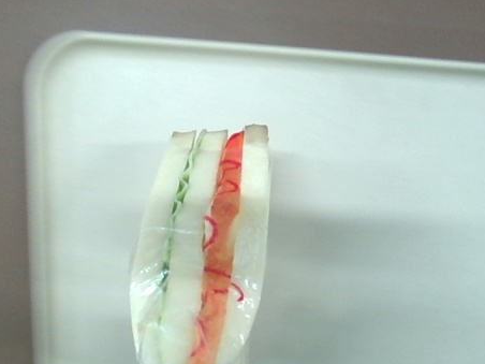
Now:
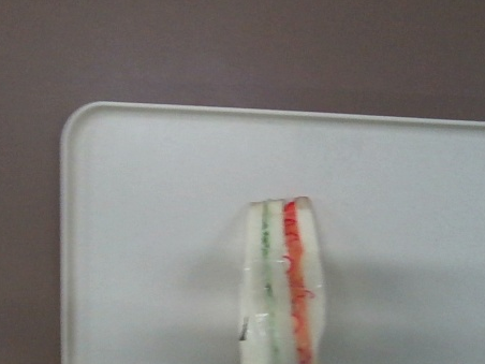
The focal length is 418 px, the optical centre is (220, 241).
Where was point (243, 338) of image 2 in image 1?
moved
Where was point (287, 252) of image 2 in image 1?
moved
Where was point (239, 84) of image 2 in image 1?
[274, 15]
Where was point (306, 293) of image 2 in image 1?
moved
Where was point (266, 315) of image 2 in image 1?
moved
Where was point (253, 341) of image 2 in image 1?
moved
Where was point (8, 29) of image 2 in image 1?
out of view
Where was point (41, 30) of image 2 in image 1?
out of view
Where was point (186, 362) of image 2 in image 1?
out of view
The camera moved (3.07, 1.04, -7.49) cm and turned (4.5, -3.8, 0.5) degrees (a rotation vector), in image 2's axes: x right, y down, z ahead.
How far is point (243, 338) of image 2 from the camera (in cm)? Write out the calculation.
Same point in image 1: it moved, so can't triangulate
Depth by eye ≈ 31.6 cm
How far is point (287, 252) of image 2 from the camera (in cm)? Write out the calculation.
Same point in image 1: it moved, so can't triangulate
Depth by eye ≈ 30.9 cm
